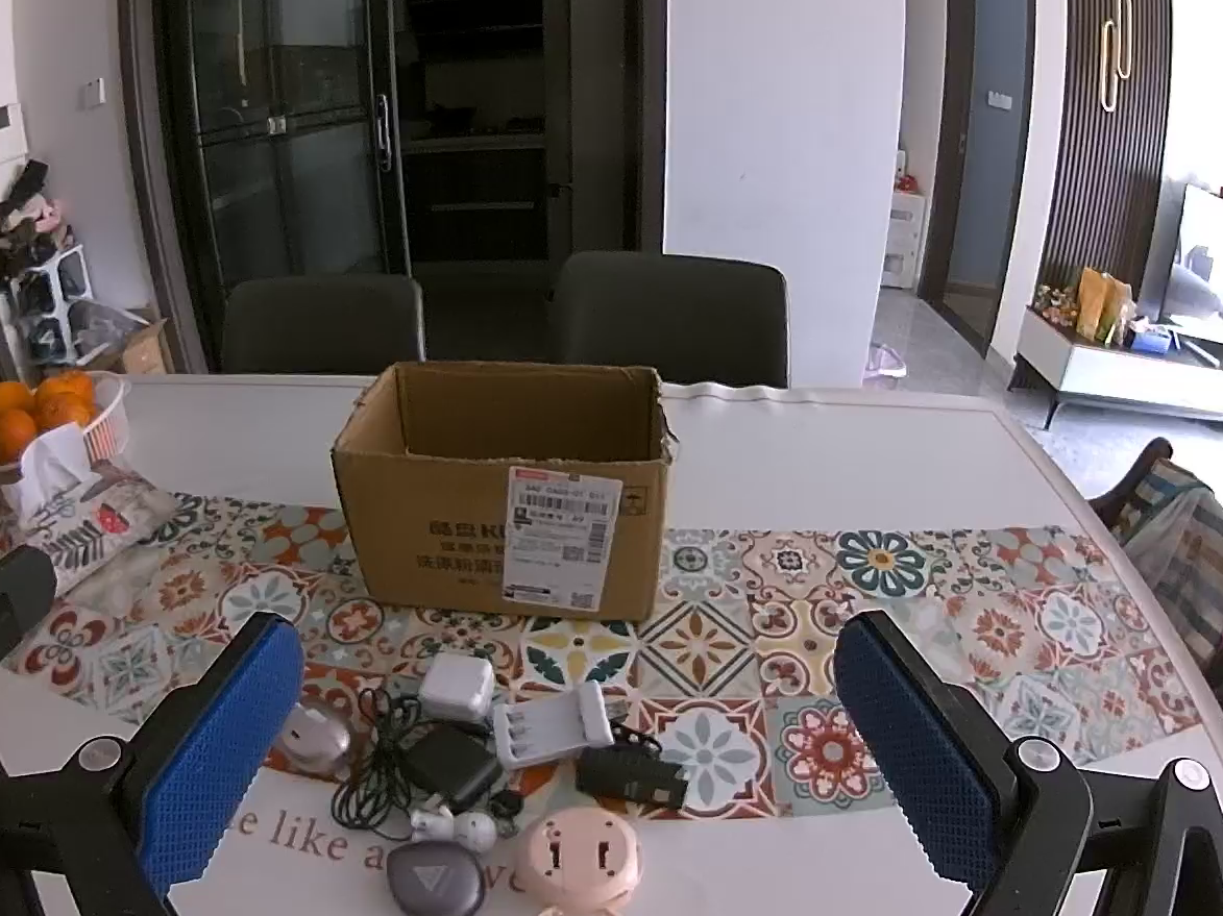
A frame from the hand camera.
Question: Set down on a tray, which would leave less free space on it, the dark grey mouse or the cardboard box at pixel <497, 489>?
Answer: the cardboard box

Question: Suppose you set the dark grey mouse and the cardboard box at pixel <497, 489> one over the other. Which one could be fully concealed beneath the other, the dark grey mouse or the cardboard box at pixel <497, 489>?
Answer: the dark grey mouse

